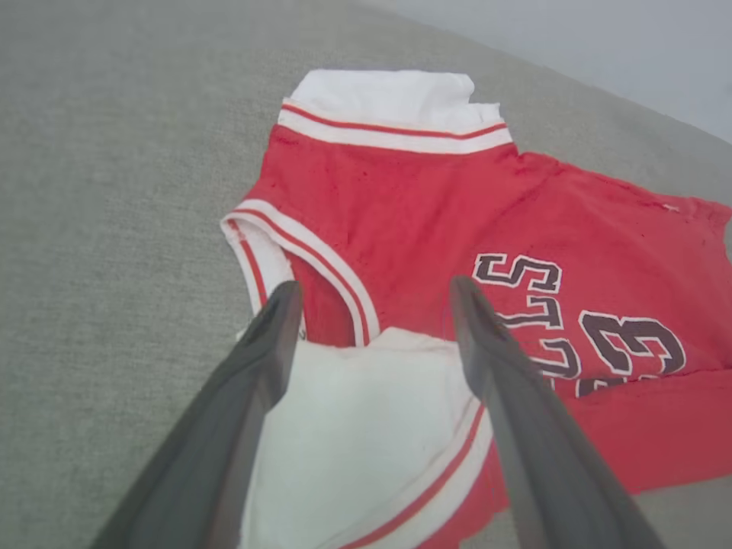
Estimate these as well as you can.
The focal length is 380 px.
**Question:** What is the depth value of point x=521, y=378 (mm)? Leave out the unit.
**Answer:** 72

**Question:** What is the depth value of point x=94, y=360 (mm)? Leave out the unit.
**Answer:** 168

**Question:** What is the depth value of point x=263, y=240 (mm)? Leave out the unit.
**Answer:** 207

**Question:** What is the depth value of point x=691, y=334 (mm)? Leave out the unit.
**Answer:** 265

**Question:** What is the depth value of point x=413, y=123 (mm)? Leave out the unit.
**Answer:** 246

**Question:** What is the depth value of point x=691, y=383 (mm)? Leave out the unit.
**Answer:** 247

